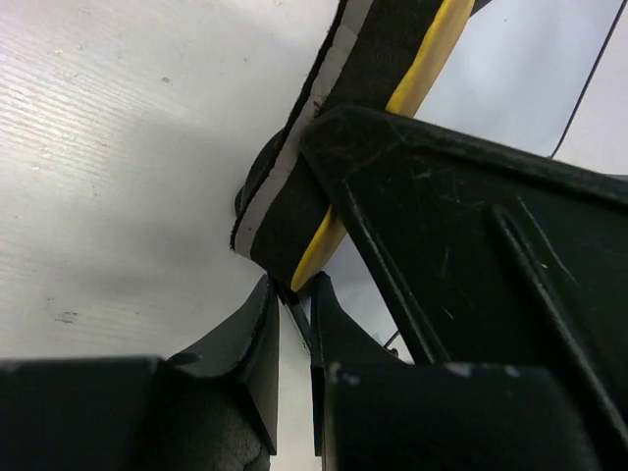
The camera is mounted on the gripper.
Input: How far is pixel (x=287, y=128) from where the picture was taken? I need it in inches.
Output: ~3.3in.
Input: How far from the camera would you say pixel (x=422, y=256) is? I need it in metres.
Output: ~0.074m.
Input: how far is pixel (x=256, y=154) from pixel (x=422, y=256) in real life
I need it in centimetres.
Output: ~17.9cm.
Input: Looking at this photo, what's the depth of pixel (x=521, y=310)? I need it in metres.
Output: ~0.069m.
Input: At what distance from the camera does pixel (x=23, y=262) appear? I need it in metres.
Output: ~0.179m.
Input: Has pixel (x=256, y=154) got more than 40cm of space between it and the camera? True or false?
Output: False.
